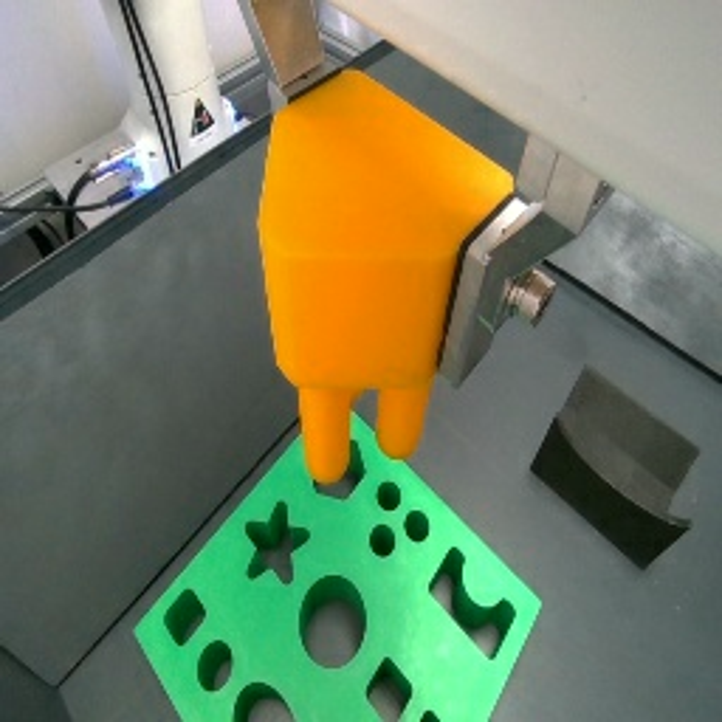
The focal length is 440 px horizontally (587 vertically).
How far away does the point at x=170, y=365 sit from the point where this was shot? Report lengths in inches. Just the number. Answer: 16
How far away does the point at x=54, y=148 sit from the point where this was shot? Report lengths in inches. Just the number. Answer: 28
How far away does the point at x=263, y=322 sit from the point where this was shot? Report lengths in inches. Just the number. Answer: 18
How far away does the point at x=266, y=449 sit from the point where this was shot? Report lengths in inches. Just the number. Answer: 18
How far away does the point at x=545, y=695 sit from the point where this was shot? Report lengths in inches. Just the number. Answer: 14
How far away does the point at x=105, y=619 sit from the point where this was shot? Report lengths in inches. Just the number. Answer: 15
